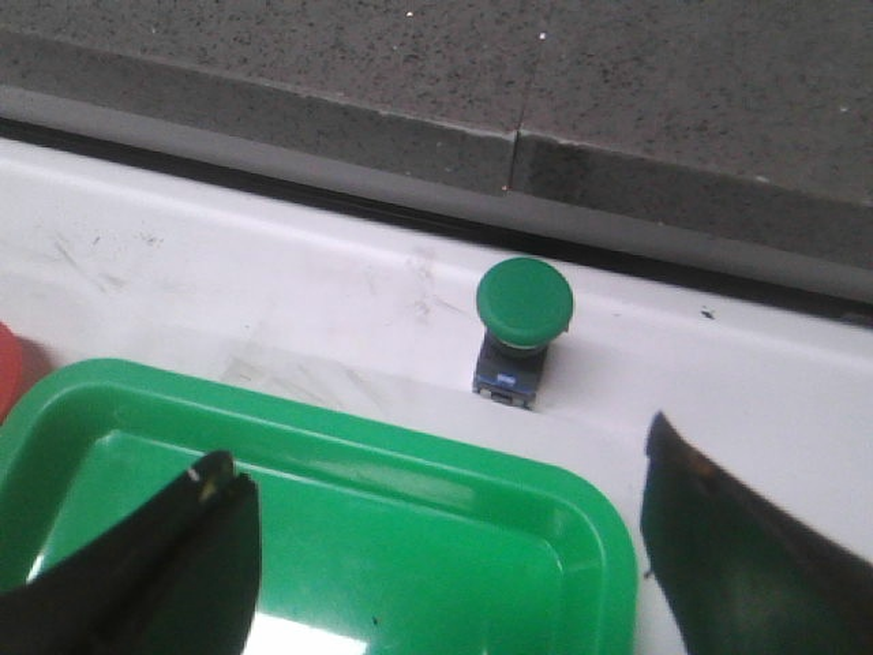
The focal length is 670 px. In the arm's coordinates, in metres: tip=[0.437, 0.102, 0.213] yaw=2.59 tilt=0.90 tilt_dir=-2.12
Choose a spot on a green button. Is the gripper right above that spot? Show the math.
Green button: at (524, 324)
Going straight down, the gripper lands at: (454, 624)
Gap right in the image ≈ 0.030 m
Gap up in the image ≈ 0.095 m
Image right, in the arm's axes = (cos(yaw), sin(yaw)) = (cos(2.59), sin(2.59)) = (-0.852, 0.524)
Image up, in the arm's axes = (-sin(yaw), cos(yaw)) = (-0.524, -0.852)
Move = gap right * image right + gap up * image up = 0.030 * (-0.852, 0.524) + 0.095 * (-0.524, -0.852) = (-0.075, -0.065) m
Goal = tip + move = (0.437, 0.102) + (-0.075, -0.065) = (0.362, 0.037) m
Length of the move = sqrt((-0.075)^2 + (-0.065)^2) = 0.099 m
Lined up (within 0.02 m)? 0.099 >= 0.02, so no
